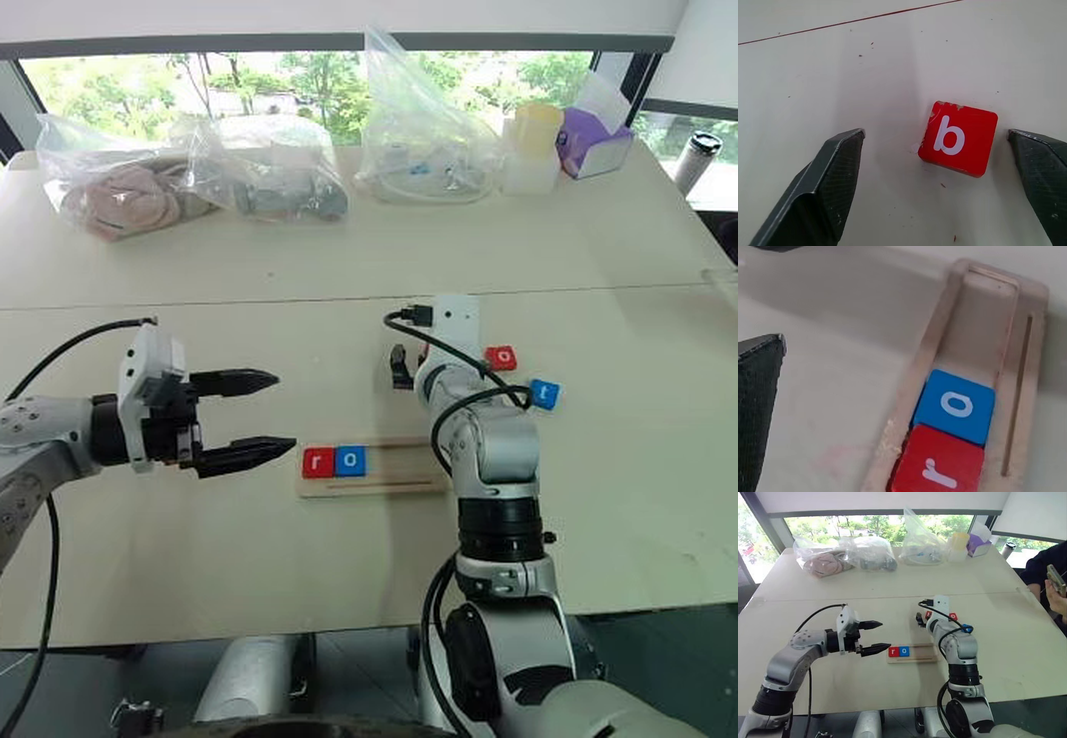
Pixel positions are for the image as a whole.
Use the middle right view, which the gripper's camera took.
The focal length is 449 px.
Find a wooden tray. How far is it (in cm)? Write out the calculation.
Pixel: (982, 372)
Edge pixels: (899, 384), (1031, 428)
Apparent span = sqrt((1031 - 899)^2 + (428 - 384)^2) = 139 px
Real span: about 6.1 cm
Distance from the camera = focal length * real span / apparent span = 449 * 6.1 / 139 = 19.7 cm
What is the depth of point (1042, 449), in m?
0.20
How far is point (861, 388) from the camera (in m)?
0.20
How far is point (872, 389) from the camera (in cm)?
20.4
